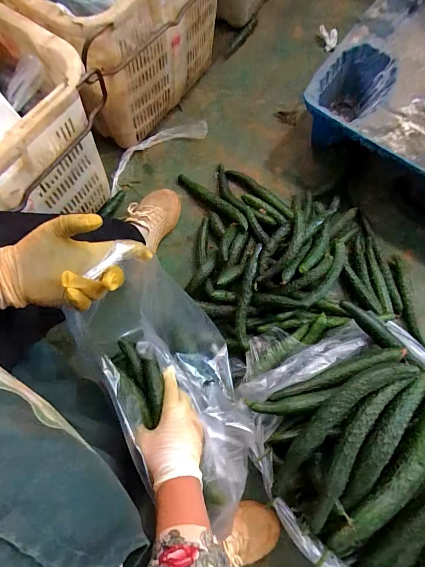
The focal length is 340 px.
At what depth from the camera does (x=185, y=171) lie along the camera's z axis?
89.5 cm

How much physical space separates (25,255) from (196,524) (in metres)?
0.35

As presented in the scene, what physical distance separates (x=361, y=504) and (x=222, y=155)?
2.765 feet

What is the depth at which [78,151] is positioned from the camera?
0.64 meters

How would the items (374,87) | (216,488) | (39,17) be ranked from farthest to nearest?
(374,87) → (39,17) → (216,488)

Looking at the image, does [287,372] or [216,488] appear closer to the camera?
[216,488]

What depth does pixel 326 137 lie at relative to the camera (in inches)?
32.81

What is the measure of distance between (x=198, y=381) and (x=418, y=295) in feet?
1.82

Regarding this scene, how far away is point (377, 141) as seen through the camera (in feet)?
2.48

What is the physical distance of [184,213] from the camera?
0.86 m

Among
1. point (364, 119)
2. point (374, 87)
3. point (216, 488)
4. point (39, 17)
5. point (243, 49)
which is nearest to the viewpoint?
point (216, 488)

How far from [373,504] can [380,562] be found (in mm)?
129

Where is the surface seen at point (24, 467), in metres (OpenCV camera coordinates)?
(-0.106, 0.104, 0.186)

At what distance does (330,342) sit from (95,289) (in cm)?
46.7

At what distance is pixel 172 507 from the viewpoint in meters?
0.39

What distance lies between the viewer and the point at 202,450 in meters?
0.49

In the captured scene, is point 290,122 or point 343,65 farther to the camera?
point 290,122

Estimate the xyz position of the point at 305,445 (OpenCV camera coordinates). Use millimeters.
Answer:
(151, 264, 545)

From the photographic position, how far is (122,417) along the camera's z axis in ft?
1.46

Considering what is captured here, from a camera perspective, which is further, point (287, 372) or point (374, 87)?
point (374, 87)

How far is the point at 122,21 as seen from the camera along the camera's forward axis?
0.59 m

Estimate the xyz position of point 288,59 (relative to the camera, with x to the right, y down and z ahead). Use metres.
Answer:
(0.211, -0.623, 0.960)

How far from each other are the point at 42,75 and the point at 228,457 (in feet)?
2.34
